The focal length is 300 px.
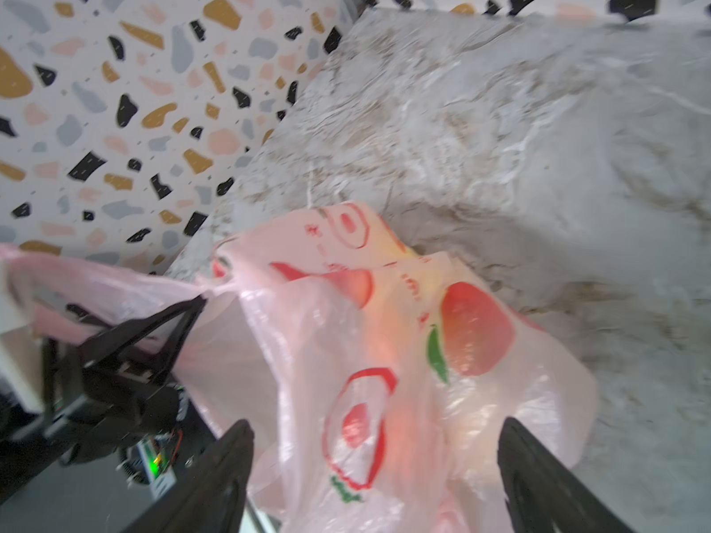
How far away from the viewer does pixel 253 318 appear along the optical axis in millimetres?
149

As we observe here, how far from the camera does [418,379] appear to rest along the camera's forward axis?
17.9 cm

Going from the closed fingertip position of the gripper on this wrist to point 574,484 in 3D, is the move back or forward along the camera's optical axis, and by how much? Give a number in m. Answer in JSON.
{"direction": "back", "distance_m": 0.031}

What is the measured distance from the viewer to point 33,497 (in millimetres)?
553

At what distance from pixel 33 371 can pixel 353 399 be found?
0.645 ft

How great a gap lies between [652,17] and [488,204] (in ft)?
1.04

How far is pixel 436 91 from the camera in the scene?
46.4 cm

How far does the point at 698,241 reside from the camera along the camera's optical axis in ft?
0.83

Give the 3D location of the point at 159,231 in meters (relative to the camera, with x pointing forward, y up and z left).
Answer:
(0.648, 0.068, 0.402)

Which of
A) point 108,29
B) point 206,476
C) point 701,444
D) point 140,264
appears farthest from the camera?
point 140,264

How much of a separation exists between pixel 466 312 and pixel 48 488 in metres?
0.76

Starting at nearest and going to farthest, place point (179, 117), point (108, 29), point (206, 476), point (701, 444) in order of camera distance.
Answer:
point (206, 476) → point (701, 444) → point (108, 29) → point (179, 117)

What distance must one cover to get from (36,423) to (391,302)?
0.796 ft

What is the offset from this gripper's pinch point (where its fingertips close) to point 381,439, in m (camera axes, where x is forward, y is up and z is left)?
(0.059, -0.034, -0.008)

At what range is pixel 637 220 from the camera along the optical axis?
279mm

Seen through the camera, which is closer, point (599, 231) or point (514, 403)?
point (514, 403)

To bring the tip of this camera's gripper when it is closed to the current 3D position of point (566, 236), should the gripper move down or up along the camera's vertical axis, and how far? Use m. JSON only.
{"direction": "up", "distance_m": 0.080}

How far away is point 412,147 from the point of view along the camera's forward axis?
44.6 centimetres

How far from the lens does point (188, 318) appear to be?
9.79 inches

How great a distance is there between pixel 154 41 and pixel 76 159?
22.2 cm

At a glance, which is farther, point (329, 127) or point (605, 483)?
point (329, 127)

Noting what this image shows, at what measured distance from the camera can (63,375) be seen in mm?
199

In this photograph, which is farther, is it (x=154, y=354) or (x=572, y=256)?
(x=572, y=256)

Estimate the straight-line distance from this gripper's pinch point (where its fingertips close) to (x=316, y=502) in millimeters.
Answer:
88

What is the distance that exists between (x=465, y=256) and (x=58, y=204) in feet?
2.15

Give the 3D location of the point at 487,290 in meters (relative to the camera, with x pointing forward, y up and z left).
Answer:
(0.203, -0.016, -0.093)

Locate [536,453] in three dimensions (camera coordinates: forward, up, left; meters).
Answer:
(0.073, -0.045, -0.046)
